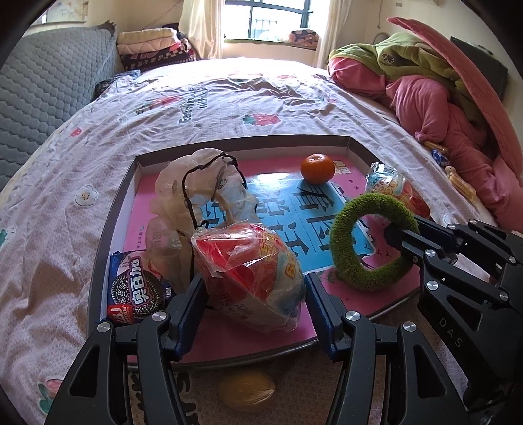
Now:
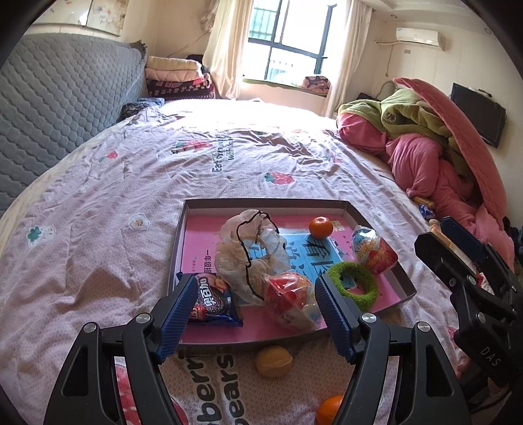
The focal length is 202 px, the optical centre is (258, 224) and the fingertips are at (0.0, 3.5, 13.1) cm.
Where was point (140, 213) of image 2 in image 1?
[87, 185]
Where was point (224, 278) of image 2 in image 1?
[163, 258]
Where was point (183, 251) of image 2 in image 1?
[129, 223]
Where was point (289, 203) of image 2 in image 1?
[274, 141]
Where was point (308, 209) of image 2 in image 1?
[299, 147]
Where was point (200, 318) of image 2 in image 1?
[128, 323]
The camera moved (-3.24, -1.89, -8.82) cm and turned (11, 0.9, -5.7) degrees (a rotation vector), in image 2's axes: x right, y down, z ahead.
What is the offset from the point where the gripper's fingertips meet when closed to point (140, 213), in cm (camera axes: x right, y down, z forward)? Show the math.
In image 1: (87, 185)
Lens distortion: too large to triangulate
Depth ~ 28.8 cm
Right of the camera ~ -19.1 cm
Down from the camera ~ -1.7 cm
Offset = (right, down, depth) - fingertips = (-19.1, -1.7, 28.8) - (0.0, 3.5, 13.1) = (-19.1, -5.2, 15.7) cm
Between the fingers? no
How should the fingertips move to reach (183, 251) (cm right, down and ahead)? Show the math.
In image 1: (129, 223)
Lens distortion: too large to triangulate
Depth ~ 26.0 cm
Right of the camera ~ -10.2 cm
Down from the camera ~ 3.7 cm
Offset = (right, down, depth) - fingertips = (-10.2, 3.7, 26.0) - (0.0, 3.5, 13.1) = (-10.2, 0.2, 12.9) cm
Between the fingers? no
